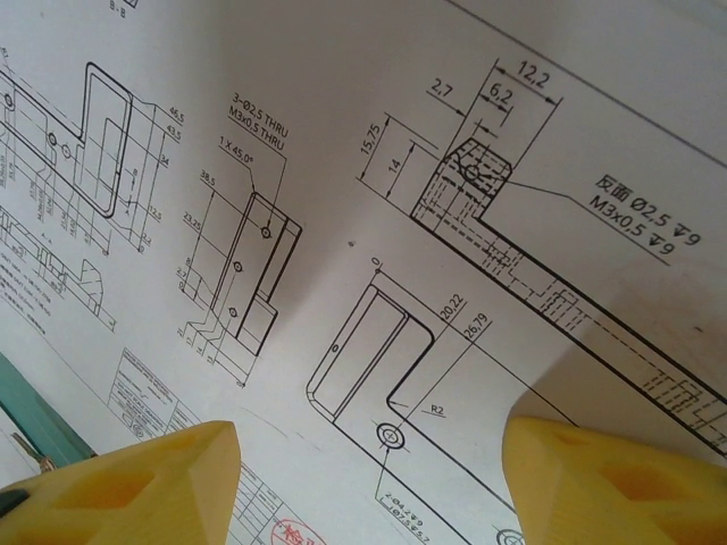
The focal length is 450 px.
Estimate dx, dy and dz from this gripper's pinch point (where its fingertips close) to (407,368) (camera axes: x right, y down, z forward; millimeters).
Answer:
(7, -15, 4)

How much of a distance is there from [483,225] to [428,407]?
42mm

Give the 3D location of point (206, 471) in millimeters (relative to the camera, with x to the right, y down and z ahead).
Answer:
(-27, 34, 77)

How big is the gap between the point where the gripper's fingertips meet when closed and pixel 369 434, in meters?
0.016

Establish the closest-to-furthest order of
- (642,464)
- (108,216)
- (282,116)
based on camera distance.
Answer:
1. (642,464)
2. (282,116)
3. (108,216)

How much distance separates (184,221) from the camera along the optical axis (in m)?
0.117

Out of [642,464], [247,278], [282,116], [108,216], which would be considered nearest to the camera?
[642,464]

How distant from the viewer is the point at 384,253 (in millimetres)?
90

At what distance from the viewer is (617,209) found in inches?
2.66

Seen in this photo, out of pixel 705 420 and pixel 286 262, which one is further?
pixel 286 262

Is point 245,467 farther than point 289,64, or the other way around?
point 245,467

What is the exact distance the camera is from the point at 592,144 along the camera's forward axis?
0.067 m

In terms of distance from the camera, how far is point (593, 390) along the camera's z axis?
0.257 feet

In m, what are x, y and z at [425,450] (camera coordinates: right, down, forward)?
(0.014, 0.039, 0.102)

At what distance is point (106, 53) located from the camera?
0.367 feet

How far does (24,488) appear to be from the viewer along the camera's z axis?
0.065 metres

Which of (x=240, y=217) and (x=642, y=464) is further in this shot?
(x=240, y=217)

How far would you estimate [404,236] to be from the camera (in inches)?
3.43

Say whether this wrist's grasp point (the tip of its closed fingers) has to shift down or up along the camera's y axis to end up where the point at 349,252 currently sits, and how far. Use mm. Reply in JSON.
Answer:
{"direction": "up", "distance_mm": 40}

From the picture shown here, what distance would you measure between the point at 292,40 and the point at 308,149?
2.0cm

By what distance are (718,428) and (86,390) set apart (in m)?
0.200

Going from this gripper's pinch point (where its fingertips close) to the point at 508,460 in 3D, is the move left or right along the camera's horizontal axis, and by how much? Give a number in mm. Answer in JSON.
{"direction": "right", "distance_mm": 28}

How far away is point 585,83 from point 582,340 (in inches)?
1.62

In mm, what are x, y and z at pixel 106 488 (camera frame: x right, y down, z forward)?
(-41, 34, 71)

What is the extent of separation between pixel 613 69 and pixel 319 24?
0.050 metres

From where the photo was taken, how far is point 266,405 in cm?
12.5

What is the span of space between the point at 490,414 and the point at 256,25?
0.091 metres
